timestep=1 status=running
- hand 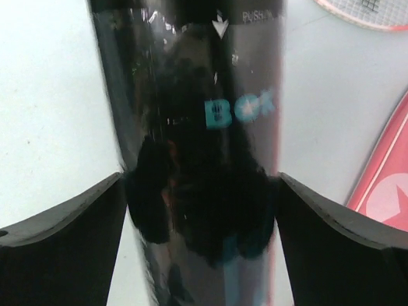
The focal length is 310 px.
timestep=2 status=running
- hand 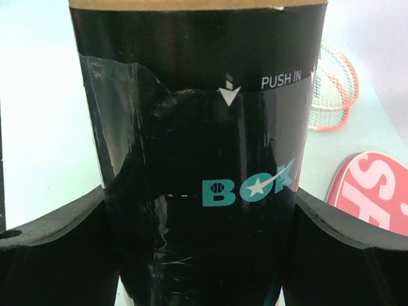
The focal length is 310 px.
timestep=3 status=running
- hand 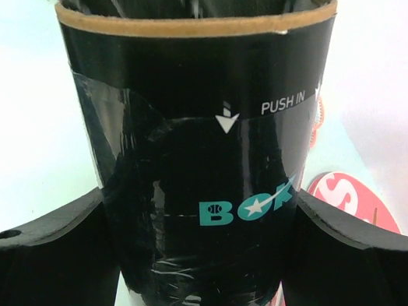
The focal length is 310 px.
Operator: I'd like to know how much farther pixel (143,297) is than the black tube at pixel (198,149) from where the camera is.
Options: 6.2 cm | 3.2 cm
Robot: 3.2 cm
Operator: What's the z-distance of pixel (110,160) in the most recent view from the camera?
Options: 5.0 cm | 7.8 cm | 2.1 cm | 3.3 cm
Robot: 7.8 cm
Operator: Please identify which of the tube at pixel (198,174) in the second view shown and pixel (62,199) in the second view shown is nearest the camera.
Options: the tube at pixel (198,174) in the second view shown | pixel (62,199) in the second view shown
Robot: the tube at pixel (198,174) in the second view shown
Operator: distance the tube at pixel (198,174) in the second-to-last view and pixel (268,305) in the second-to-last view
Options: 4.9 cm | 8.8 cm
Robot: 4.9 cm
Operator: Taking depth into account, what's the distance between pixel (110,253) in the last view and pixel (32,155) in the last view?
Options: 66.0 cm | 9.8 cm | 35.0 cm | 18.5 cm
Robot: 35.0 cm
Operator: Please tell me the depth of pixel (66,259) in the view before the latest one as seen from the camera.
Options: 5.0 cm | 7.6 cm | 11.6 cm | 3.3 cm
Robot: 5.0 cm
